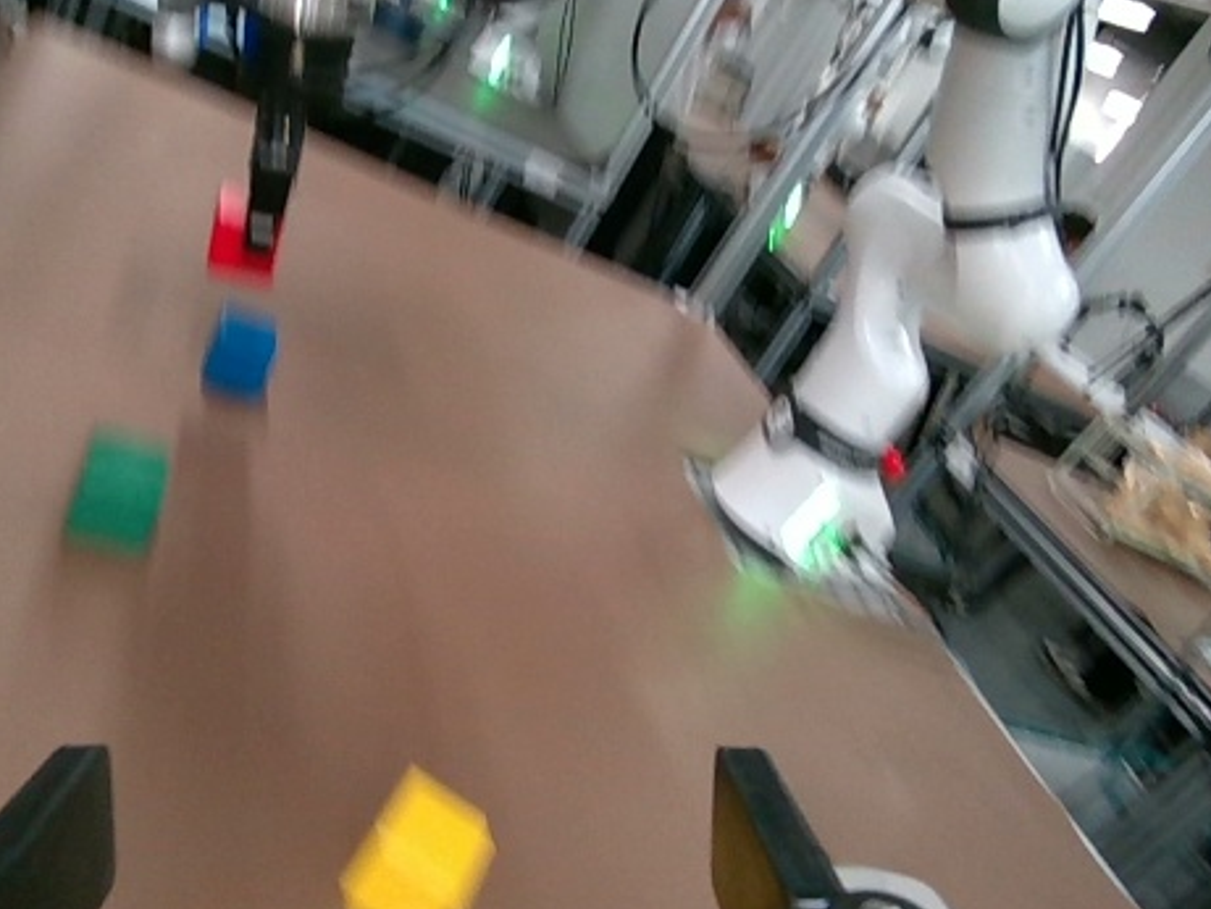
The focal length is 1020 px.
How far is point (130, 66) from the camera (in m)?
1.435
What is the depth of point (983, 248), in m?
0.888
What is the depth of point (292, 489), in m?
0.778
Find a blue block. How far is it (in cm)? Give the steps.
Position in the image: (242, 345)
Edges: (229, 396), (253, 313)
Span in pixels = sqrt((253 - 229)^2 + (396 - 313)^2) = 86 px
Actual span ≈ 7.3 cm
Distance from the camera = focal length * actual span / span in pixels = 1020 * 7.3 / 86 = 86.6 cm
